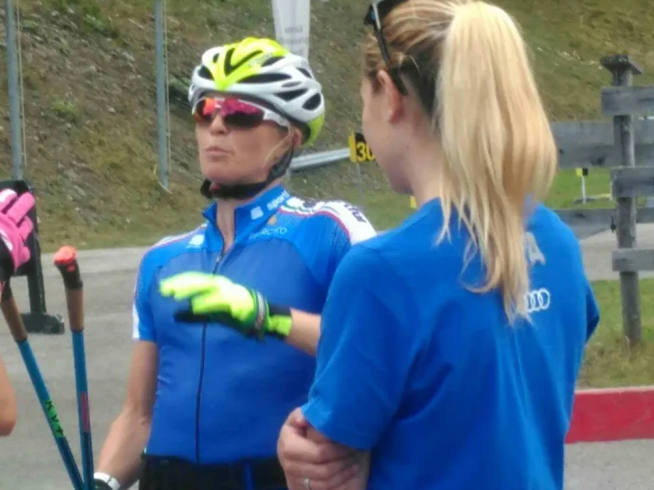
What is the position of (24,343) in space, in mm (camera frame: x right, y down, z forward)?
(-661, 216, 2730)

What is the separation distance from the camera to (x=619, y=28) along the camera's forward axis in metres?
44.7

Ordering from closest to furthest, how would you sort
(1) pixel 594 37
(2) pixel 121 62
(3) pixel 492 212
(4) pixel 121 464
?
1. (3) pixel 492 212
2. (4) pixel 121 464
3. (2) pixel 121 62
4. (1) pixel 594 37

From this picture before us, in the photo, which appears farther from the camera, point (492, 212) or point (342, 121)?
point (342, 121)

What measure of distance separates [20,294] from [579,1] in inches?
1419

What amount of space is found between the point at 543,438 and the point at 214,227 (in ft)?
3.95

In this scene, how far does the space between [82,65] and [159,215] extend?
454 centimetres

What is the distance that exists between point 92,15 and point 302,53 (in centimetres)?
1511

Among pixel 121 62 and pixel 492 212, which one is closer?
pixel 492 212

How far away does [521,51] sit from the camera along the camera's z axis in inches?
80.7

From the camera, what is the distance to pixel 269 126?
3044 millimetres

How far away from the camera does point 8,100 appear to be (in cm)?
2230

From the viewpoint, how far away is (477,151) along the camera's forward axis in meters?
1.96

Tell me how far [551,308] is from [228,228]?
112 centimetres

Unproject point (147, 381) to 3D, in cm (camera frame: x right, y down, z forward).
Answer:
(-44, 33, 306)

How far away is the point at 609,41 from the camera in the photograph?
4321cm

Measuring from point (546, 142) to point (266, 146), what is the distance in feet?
3.70

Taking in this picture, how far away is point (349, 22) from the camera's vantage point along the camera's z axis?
32.3 m

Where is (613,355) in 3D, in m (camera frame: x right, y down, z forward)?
(1.97, 0.76, 8.63)

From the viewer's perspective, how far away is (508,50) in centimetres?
202

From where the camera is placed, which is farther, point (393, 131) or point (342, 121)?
point (342, 121)

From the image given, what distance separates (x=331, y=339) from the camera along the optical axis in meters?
1.96

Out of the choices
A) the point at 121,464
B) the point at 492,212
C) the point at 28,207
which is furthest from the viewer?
the point at 121,464
